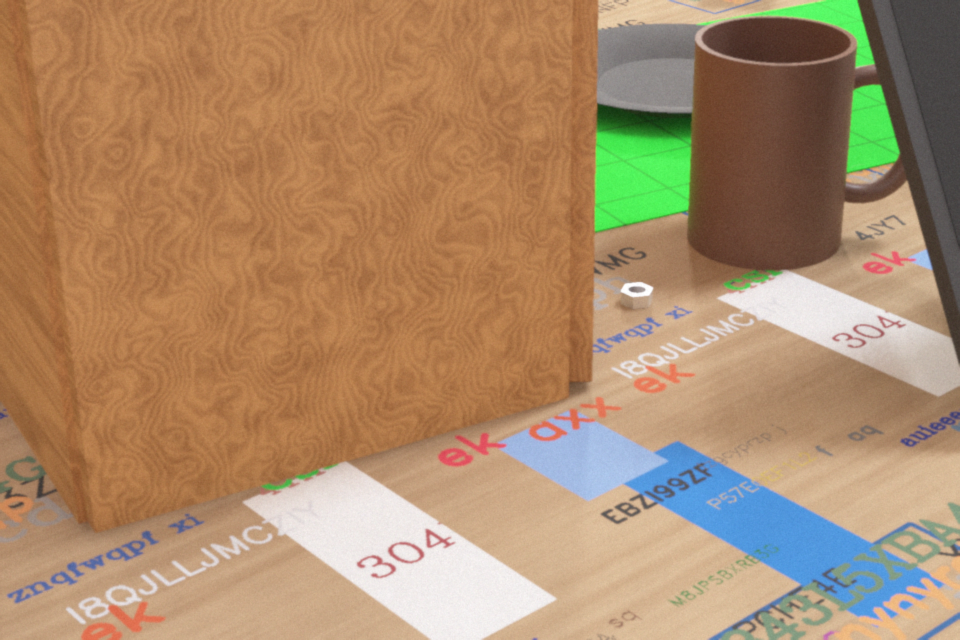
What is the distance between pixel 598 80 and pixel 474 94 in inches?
16.93

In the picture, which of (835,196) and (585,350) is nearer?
(585,350)

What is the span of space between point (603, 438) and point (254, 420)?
0.461ft

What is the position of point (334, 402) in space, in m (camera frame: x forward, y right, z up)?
(0.686, -0.056, -0.031)

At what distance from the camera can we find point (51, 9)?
572 millimetres

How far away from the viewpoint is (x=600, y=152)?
987mm

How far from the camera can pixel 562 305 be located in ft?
2.366

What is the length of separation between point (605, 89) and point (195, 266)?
48.2 cm

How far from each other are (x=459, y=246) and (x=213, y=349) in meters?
0.103

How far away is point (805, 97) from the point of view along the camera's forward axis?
813 mm

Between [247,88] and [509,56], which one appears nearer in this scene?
[247,88]

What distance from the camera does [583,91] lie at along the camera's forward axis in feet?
2.268

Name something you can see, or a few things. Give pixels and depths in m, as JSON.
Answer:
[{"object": "mug", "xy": [775, 141], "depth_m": 0.822}]

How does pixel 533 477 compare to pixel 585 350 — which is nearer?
pixel 533 477

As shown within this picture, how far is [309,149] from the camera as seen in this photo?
2.090 ft

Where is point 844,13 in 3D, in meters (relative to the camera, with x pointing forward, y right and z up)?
(1.207, 0.245, 0.206)

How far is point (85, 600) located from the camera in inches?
24.46

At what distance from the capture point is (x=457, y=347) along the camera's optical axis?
0.704 metres
